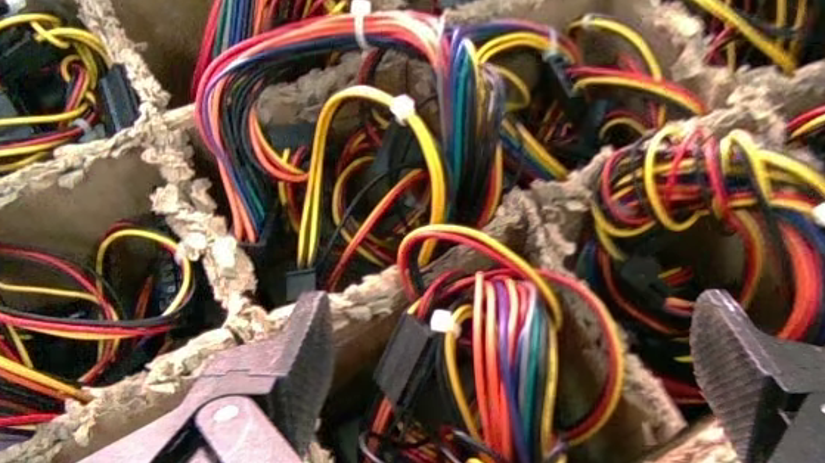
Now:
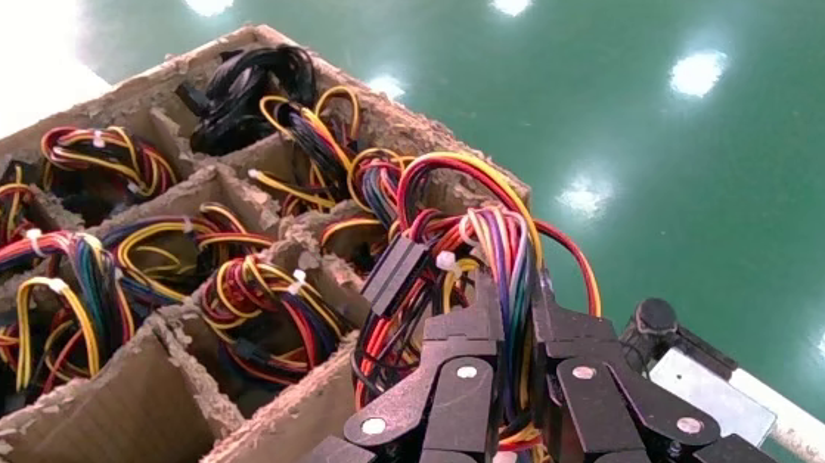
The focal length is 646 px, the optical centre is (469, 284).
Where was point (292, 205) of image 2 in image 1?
[725, 50]
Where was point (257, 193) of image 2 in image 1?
[680, 17]
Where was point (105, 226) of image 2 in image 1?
[448, 19]
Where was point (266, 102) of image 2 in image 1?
out of view
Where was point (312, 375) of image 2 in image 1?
out of view
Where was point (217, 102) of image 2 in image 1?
out of view
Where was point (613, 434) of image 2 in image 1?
on the gripper
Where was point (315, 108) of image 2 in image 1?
out of view
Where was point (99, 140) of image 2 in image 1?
out of view
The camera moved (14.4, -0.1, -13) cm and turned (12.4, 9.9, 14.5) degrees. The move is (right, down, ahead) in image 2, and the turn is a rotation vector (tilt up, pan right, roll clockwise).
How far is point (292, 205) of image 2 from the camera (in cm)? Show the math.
Match in image 1: (725, 50)
Lens distortion: small
Without the rotation = (725, 50) rotated by (-12.4, -9.9, -14.5) degrees = (551, 167)
Parallax in x = 551 − 292 = 259 px
Pixels from centre = 551 − 469 = 82 px
Depth = (focal length × move right − pixels from centre × move ahead) / parallax = (646 × 14.4 − 82 × (-13)) / 259 = (9302.4 − (-1066)) / 259 = 10368.4 / 259 = 40.0 cm
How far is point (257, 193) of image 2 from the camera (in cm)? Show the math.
Match in image 1: (680, 17)
Lens distortion: small
Without the rotation = (680, 17) rotated by (-12.4, -9.9, -14.5) degrees = (504, 148)
Parallax in x = 504 − 257 = 247 px
Pixels from centre = 504 − 469 = 35 px
Depth = (focal length × move right − pixels from centre × move ahead) / parallax = (646 × 14.4 − 35 × (-13)) / 247 = (9302.4 − (-455)) / 247 = 9757.4 / 247 = 39.5 cm
